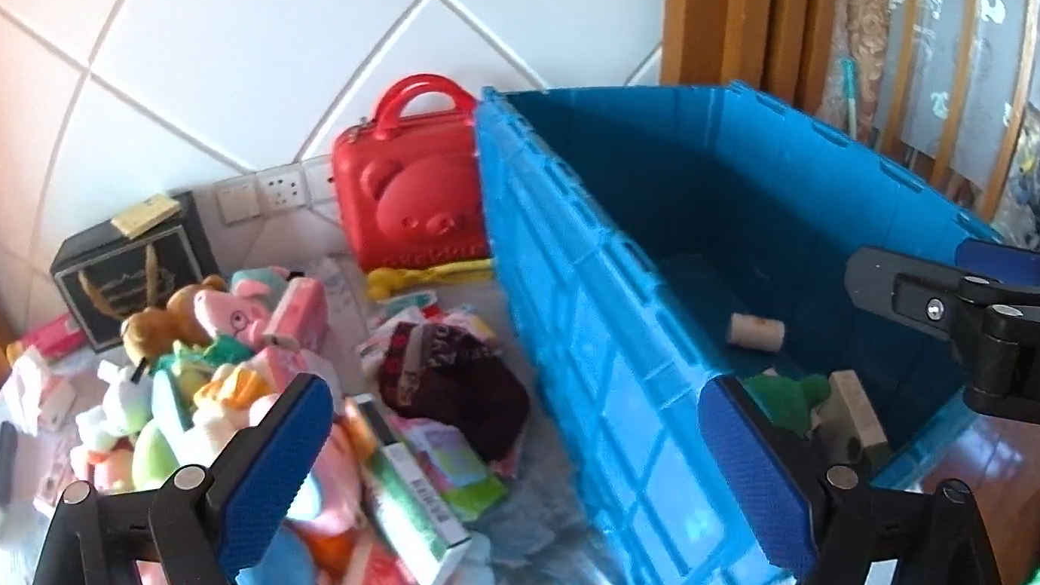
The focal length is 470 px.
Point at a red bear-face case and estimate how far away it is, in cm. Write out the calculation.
Pixel: (412, 191)
Edge pixels: (398, 80), (413, 269)
Size in the image = √((413 - 398)² + (269 - 80)²) = 190 px
Physical size ≈ 28.2 cm
Distance from the camera = focal length · physical size / size in the image = 470 · 28.2 / 190 = 69.8 cm
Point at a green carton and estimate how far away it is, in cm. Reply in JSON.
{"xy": [406, 507], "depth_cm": 26.3}
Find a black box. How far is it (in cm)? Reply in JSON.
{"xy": [134, 271], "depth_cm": 53.2}
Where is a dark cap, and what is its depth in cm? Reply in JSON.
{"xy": [451, 378], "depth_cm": 48.3}
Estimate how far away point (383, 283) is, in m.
0.67
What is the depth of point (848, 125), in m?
1.00
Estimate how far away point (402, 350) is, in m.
0.51
